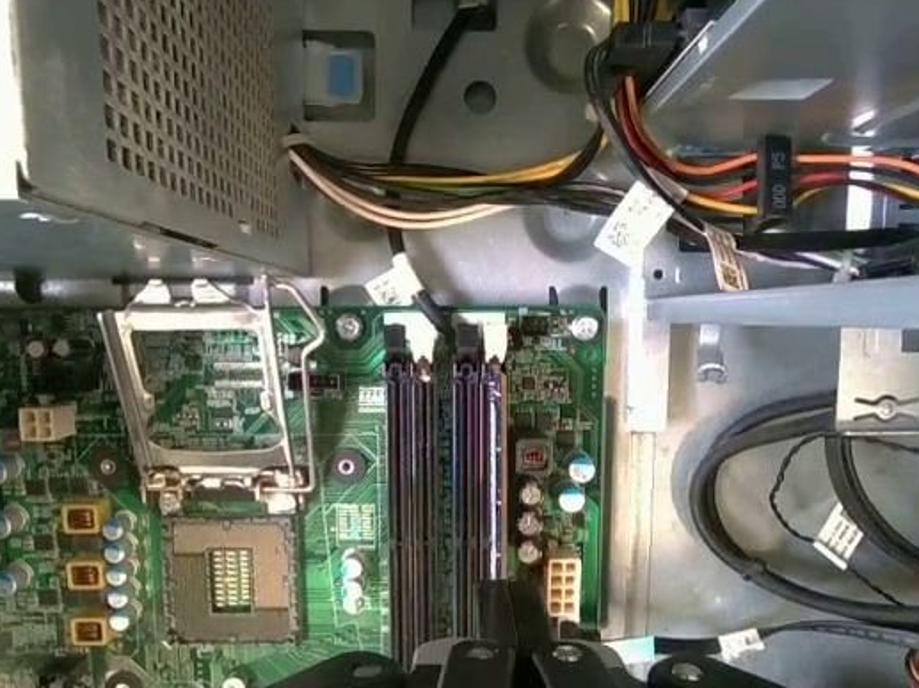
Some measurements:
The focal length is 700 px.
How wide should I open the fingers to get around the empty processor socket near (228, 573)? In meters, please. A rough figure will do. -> 0.04
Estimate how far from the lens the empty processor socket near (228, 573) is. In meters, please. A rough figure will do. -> 0.22
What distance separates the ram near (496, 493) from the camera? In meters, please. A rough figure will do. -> 0.21
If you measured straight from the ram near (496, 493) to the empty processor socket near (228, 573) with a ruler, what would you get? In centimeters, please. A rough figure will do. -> 9
